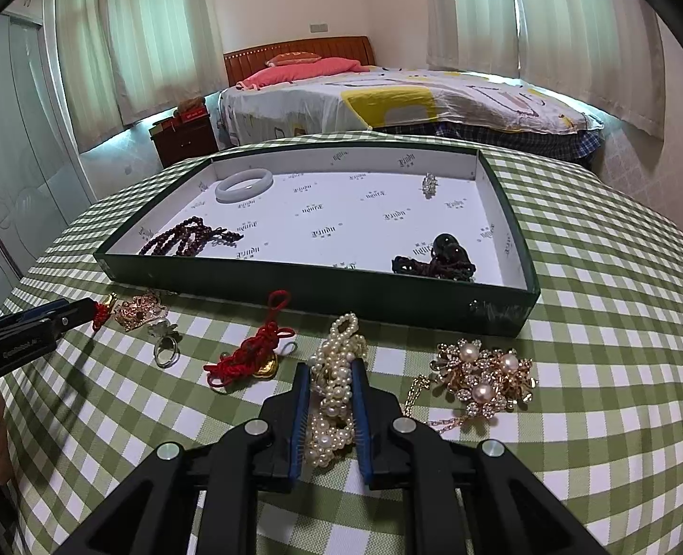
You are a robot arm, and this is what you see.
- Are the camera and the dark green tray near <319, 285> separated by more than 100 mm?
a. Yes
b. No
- a.
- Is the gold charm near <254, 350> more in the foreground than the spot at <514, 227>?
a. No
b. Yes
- b.
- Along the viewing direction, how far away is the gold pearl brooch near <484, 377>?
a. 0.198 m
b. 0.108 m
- b.
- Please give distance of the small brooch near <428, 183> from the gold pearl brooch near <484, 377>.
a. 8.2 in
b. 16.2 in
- a.
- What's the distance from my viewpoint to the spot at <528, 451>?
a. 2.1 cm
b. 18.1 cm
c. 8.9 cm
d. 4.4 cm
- c.
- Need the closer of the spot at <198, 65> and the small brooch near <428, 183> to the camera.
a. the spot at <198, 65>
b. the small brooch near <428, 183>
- b.
